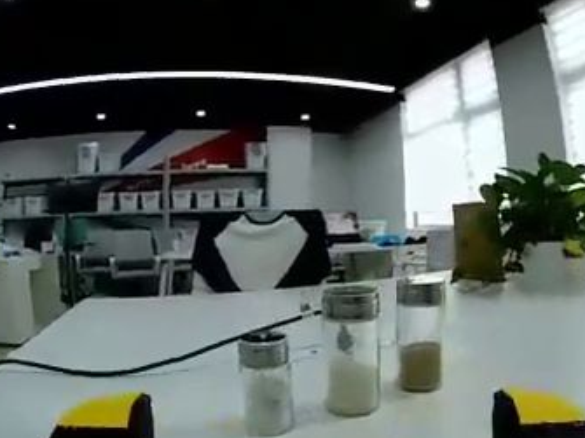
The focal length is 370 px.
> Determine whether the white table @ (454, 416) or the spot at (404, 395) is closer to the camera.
the white table @ (454, 416)
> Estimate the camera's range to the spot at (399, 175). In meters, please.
4.530 meters
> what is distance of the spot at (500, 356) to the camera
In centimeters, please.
41.5 centimeters
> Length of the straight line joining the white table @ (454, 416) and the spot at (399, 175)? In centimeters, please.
447.3 centimeters
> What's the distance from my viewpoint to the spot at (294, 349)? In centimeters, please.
52.4 centimeters
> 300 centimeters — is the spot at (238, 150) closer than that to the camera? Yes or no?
no
